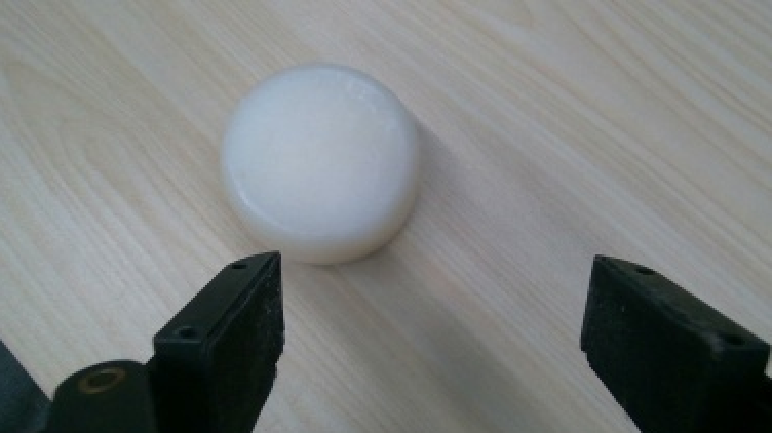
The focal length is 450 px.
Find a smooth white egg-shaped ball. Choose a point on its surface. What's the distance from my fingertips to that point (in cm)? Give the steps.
Where the fingertips would meet: at (424, 272), depth ≈ 11.2 cm
Smooth white egg-shaped ball: at (319, 152), depth ≈ 13.9 cm
Ahead = object depth − fingertip depth = 13.9 − 11.2 = 2.7 cm
Right of the fingertips ≈ -3.1 cm
Down from the fingertips ≈ -3.6 cm
Total distance = √(ahead² + right² + down²) = √(2.7² + (-3.1)² + (-3.6)²) = 5.5 cm
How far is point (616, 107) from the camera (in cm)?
18.0
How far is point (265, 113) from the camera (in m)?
0.142
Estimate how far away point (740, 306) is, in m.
0.164
